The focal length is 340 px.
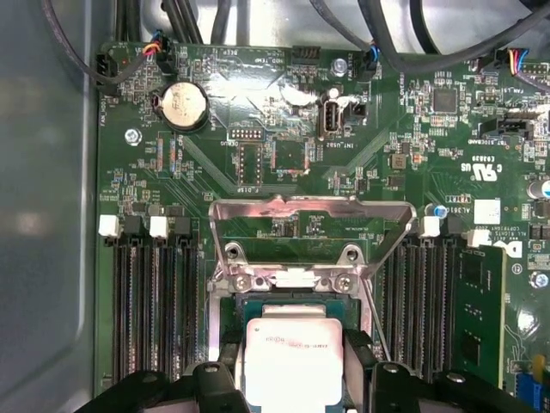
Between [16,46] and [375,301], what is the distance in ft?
0.55

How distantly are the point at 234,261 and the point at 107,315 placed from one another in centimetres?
6.3

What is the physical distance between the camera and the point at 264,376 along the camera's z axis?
5.83 inches

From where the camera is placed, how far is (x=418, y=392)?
0.10 metres

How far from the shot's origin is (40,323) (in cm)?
12.1

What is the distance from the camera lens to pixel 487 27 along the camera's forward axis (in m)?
0.18

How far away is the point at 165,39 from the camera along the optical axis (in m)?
0.14

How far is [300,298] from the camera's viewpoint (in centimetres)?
15.6

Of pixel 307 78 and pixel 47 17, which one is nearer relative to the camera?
pixel 47 17

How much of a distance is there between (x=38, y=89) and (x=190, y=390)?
11.2 cm

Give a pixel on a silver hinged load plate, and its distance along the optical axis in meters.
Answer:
[306,210], 0.162 meters

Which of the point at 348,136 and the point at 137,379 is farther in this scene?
the point at 348,136

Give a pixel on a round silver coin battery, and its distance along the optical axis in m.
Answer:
(183, 102), 0.151 m

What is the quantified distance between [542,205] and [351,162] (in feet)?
0.31

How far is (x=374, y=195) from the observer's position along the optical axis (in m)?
0.16

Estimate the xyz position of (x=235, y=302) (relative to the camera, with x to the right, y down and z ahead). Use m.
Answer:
(-0.018, 0.042, 0.158)

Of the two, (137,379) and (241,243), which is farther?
(241,243)

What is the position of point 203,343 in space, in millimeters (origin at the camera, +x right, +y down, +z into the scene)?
(-33, 61, 157)

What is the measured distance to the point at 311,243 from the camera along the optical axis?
160 millimetres
